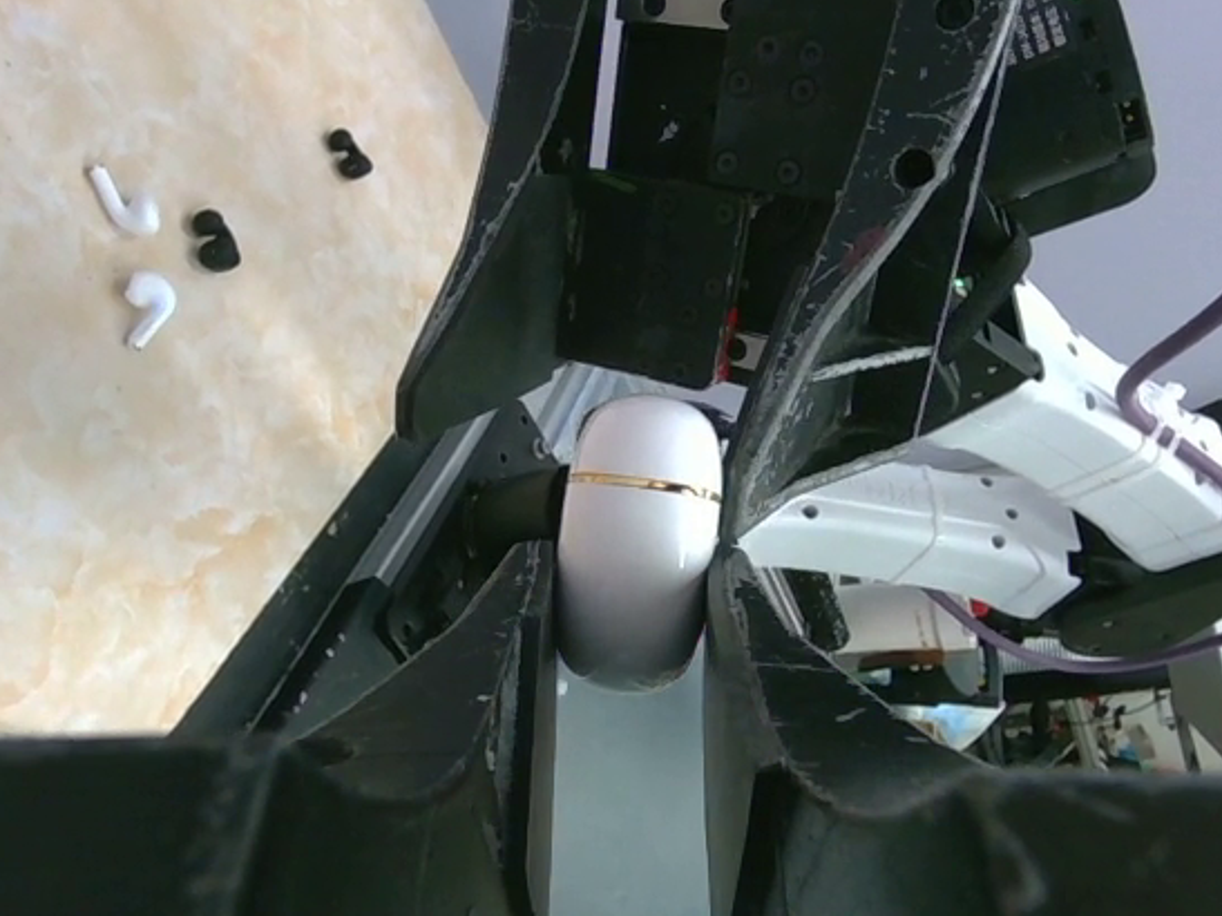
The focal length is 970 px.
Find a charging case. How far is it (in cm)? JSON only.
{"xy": [637, 514], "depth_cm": 13.0}
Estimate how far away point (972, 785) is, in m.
0.040
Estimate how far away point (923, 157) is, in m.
0.188
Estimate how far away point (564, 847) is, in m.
0.560
